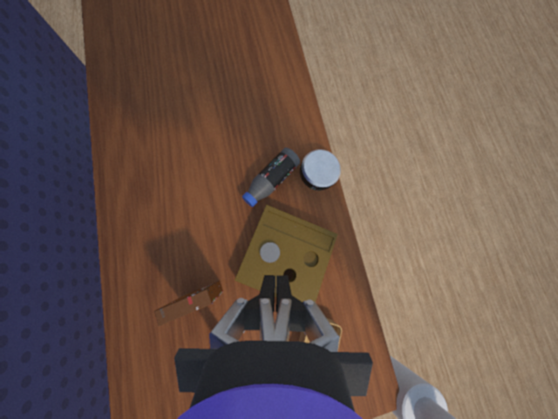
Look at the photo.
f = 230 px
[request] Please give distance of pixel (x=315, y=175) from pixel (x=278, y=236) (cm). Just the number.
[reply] 15.1
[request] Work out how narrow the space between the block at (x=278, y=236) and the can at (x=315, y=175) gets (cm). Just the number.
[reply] 7.9
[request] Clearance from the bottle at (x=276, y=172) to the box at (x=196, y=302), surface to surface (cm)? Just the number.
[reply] 15.6
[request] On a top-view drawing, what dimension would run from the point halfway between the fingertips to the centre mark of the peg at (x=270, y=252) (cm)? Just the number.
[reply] 3.3
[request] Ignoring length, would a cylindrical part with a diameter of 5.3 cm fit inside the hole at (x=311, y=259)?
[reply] no
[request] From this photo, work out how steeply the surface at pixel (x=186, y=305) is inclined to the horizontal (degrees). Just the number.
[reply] 0
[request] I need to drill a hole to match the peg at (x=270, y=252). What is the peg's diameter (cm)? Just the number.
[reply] 3.6
